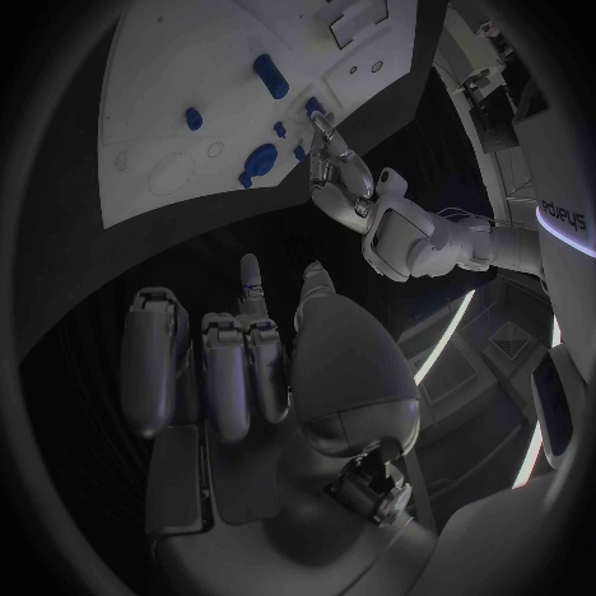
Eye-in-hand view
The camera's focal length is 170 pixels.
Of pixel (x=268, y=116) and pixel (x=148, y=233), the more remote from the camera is pixel (x=148, y=233).
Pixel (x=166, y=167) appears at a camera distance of 13.8 cm.
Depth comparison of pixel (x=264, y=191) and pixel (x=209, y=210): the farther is pixel (x=264, y=191).
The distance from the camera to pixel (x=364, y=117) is 30.8 cm.
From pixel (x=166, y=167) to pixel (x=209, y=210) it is 17.2 cm.
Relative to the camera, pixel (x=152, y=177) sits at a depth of 13.2 cm.
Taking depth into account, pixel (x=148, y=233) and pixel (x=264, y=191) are 29.3 cm apart.
